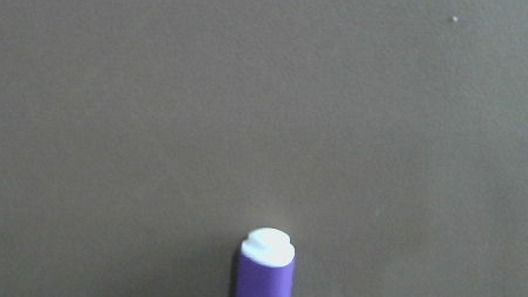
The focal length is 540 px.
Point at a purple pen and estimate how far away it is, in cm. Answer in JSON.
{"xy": [268, 251], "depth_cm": 15.5}
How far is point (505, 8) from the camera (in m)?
0.161
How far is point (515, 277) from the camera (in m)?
0.170
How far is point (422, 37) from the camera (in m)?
0.161
